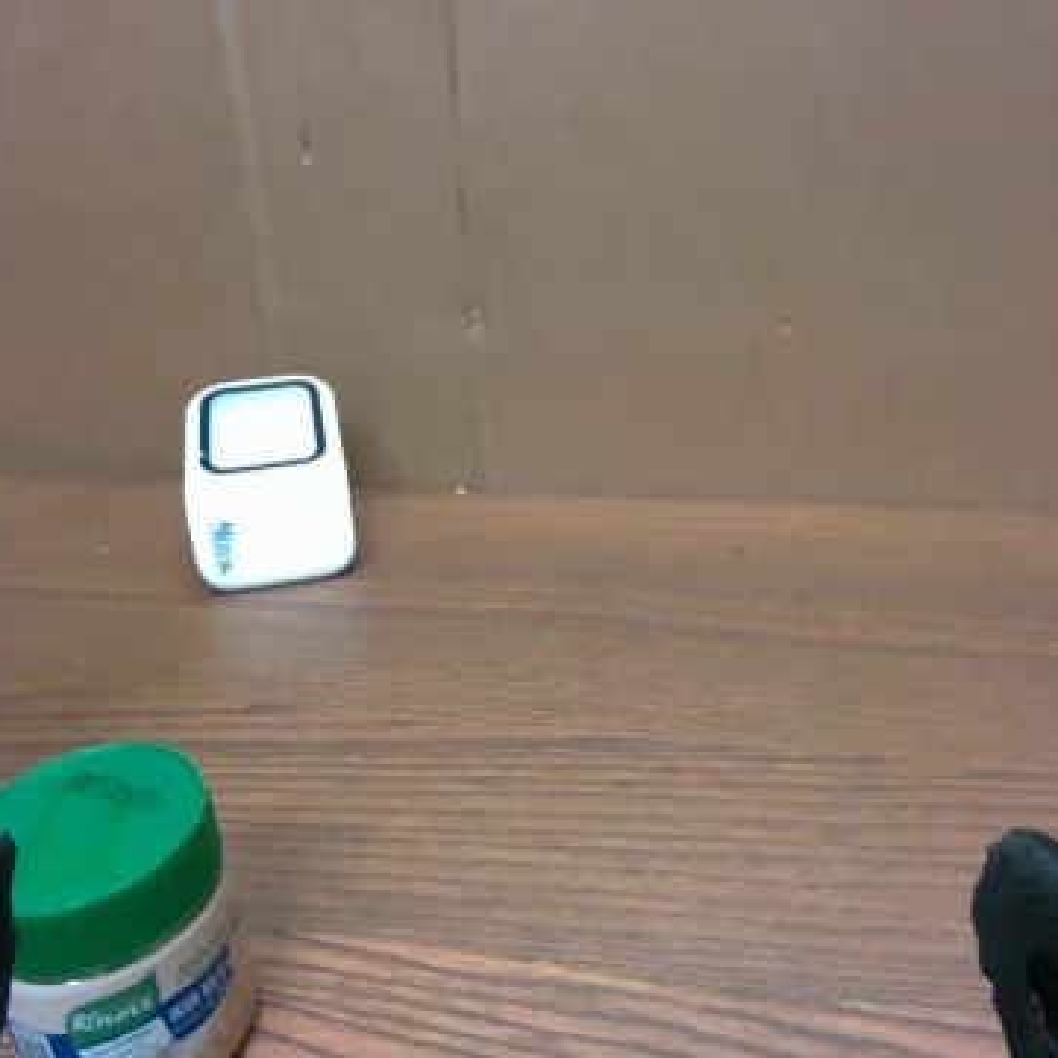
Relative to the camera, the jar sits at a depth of 23.3 cm.
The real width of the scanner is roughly 9.2 cm.
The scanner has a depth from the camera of 53.3 cm.
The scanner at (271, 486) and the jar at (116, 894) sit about 32.3 cm from each other.
